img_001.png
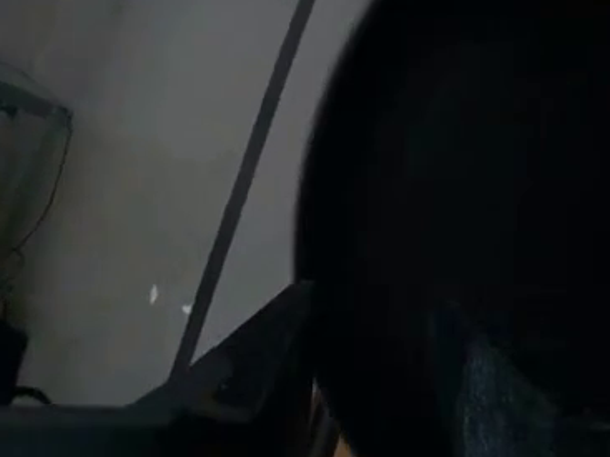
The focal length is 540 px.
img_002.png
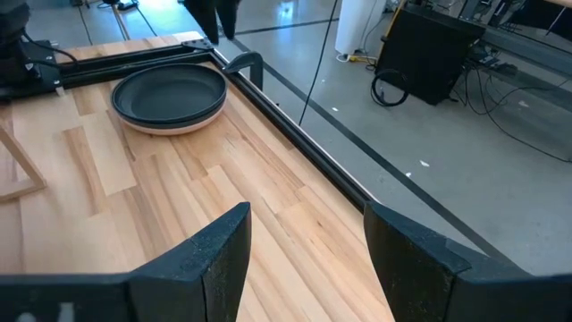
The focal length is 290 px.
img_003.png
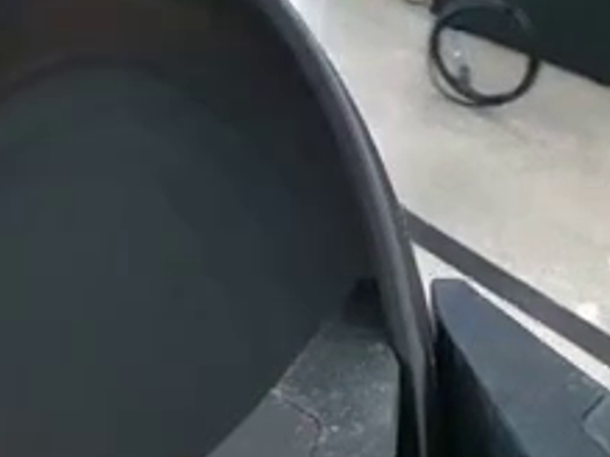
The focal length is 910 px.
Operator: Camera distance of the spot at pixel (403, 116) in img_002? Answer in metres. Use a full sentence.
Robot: The distance between the lens and the spot at pixel (403, 116) in img_002 is 2.20 m.
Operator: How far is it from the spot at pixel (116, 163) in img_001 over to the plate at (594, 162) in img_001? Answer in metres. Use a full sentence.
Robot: The vector from the spot at pixel (116, 163) in img_001 to the plate at (594, 162) in img_001 has a length of 2.22 m.
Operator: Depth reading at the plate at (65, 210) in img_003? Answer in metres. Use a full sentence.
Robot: From where the picture was taken, the plate at (65, 210) in img_003 is about 0.16 m away.
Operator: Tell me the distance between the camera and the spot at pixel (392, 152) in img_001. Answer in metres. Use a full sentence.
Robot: The distance from the camera to the spot at pixel (392, 152) in img_001 comes out to 0.15 m.
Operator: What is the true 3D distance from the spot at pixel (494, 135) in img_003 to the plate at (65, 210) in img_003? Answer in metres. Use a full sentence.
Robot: A straight line from the spot at pixel (494, 135) in img_003 to the plate at (65, 210) in img_003 would be 2.11 m long.
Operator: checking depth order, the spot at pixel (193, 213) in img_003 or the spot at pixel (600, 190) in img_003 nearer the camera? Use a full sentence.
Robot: Between the spot at pixel (193, 213) in img_003 and the spot at pixel (600, 190) in img_003, the one closer to the camera is the spot at pixel (193, 213) in img_003.
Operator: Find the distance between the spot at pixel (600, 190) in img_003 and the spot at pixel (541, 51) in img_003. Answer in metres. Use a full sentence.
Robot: The segment joining the spot at pixel (600, 190) in img_003 and the spot at pixel (541, 51) in img_003 has a length of 0.53 m.
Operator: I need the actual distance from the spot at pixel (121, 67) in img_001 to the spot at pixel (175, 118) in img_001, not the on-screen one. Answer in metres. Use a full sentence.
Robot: The spot at pixel (121, 67) in img_001 and the spot at pixel (175, 118) in img_001 sit about 0.53 m from each other.
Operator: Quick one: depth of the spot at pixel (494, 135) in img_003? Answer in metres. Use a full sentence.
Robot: In camera coordinates, the spot at pixel (494, 135) in img_003 has a depth of 2.19 m.
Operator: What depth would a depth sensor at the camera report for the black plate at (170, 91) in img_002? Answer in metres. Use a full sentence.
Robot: The camera sees the black plate at (170, 91) in img_002 at a depth of 0.56 m.
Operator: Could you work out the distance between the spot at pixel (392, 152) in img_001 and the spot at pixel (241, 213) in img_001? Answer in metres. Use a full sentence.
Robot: From the spot at pixel (392, 152) in img_001 to the spot at pixel (241, 213) in img_001 it is 1.58 m.
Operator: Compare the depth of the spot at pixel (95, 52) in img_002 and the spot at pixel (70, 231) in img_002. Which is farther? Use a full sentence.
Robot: Between the spot at pixel (95, 52) in img_002 and the spot at pixel (70, 231) in img_002, the object deeper in the scene is the spot at pixel (95, 52) in img_002.
